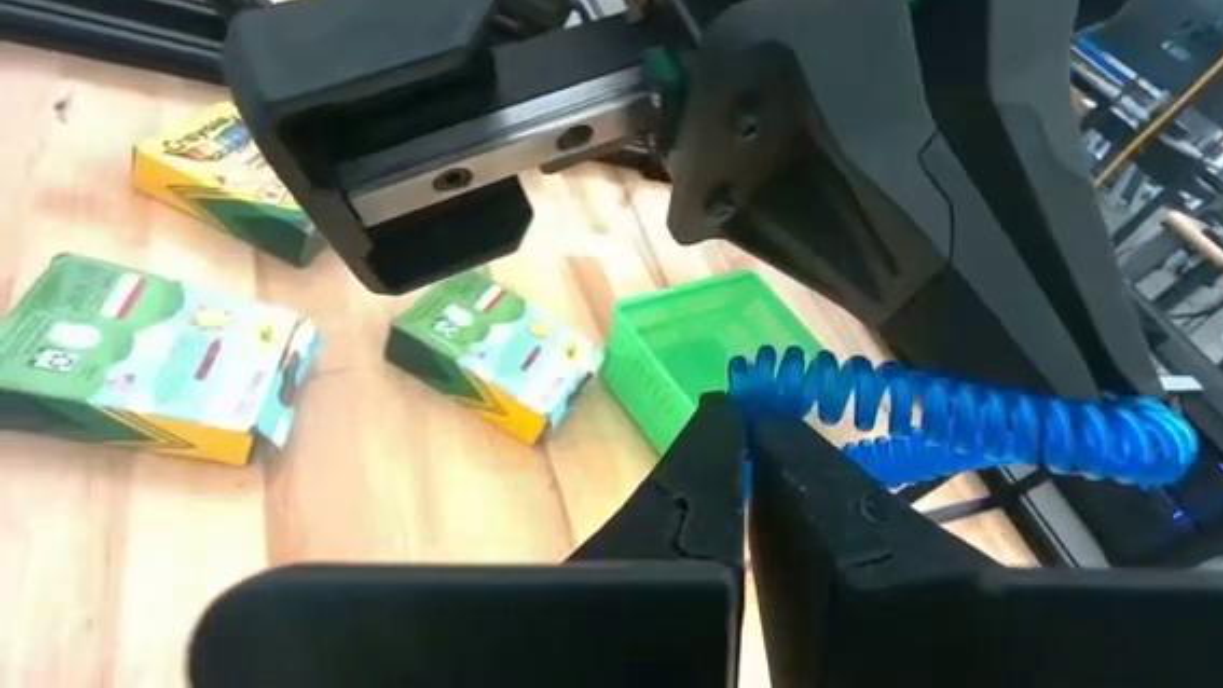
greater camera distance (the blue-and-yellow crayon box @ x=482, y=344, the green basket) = The green basket.
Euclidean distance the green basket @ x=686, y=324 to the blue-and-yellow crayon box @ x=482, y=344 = 158 mm.
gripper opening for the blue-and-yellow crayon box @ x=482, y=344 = 100 mm.
